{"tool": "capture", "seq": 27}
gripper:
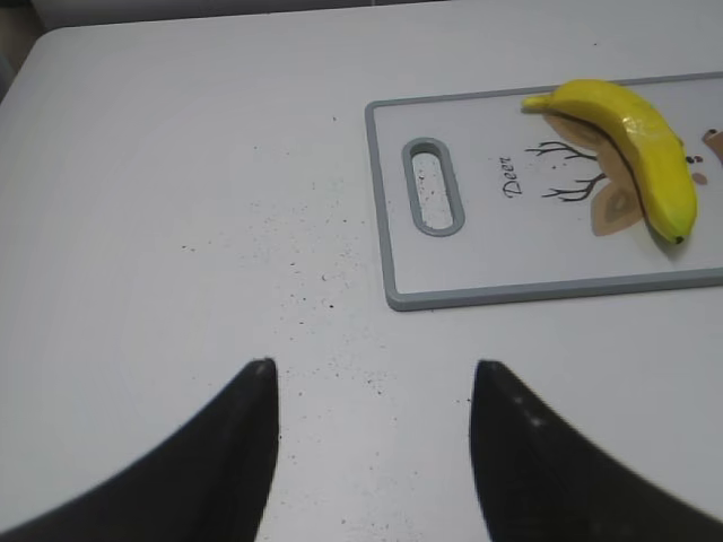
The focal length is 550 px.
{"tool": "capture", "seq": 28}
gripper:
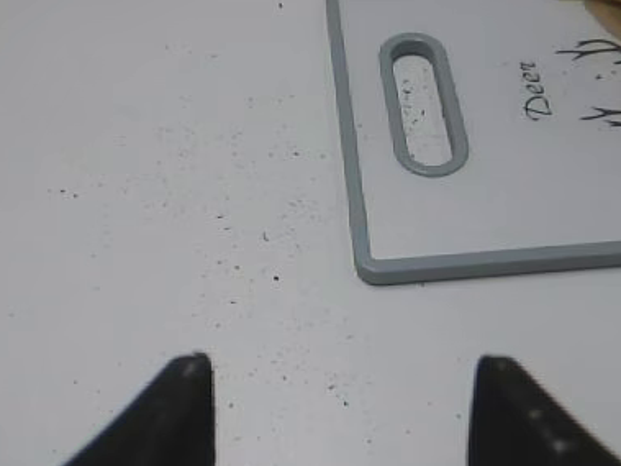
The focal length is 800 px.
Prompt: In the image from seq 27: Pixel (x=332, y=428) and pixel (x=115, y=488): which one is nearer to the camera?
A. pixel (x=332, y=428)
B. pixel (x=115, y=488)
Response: B. pixel (x=115, y=488)

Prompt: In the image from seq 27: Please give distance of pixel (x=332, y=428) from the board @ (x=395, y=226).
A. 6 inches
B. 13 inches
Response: A. 6 inches

